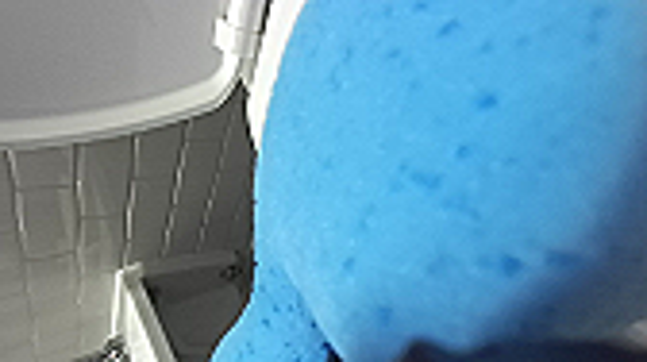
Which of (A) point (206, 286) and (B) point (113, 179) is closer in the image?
(B) point (113, 179)

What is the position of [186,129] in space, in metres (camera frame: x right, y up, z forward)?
(-0.229, 0.099, 0.605)

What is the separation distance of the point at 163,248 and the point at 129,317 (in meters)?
0.160

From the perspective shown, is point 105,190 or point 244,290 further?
point 244,290

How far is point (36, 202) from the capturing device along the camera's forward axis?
1.774ft

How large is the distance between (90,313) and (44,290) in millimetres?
144

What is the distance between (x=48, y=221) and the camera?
57.2 cm

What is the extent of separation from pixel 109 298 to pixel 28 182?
0.373m

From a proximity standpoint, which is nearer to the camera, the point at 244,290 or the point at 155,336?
the point at 155,336

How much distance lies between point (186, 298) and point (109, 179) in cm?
43.1

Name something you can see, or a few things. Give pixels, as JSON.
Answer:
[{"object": "sponge", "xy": [452, 175]}]

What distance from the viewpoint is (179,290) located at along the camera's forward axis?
2.774 feet

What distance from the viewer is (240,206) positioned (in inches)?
32.26

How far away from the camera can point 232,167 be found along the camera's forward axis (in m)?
0.725

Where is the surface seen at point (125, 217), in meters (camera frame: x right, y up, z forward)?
(-0.369, -0.066, 0.655)

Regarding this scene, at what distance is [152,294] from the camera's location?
798 millimetres

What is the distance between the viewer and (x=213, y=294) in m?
0.933

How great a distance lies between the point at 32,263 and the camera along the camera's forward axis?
608mm
